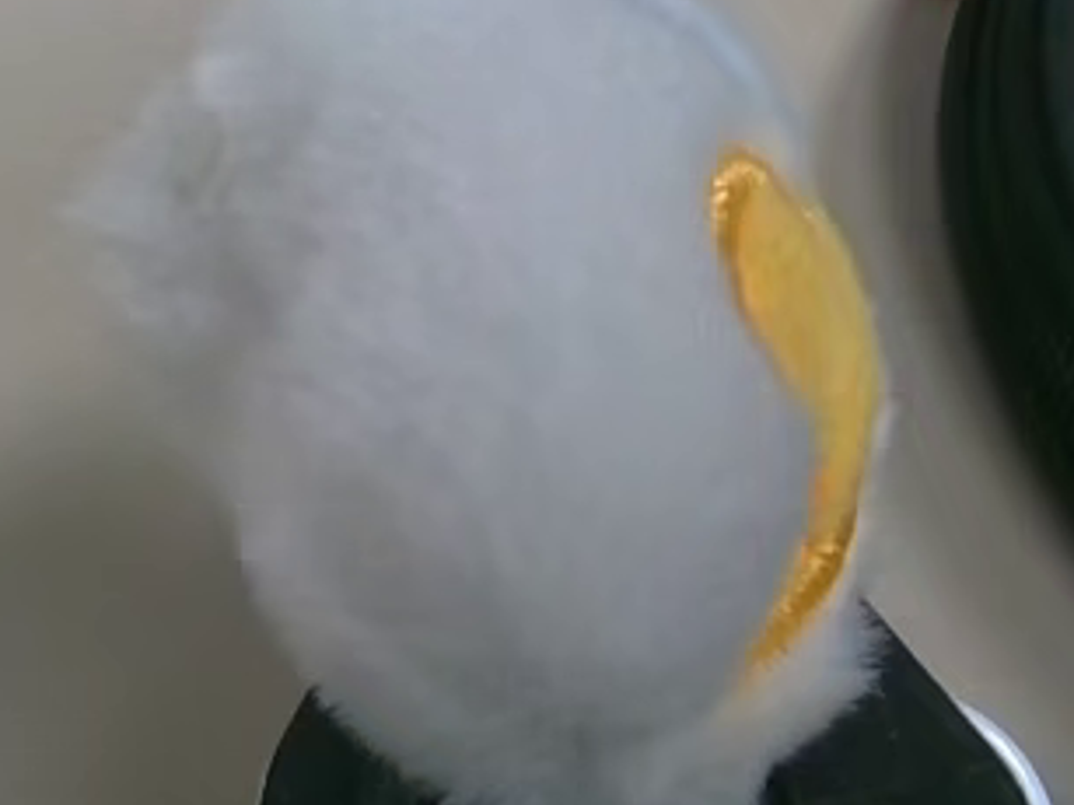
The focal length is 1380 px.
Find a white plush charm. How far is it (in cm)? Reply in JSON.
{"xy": [477, 267], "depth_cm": 6.0}
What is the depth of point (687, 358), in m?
0.061
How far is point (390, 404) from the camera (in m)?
0.058
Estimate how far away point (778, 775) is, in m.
0.065
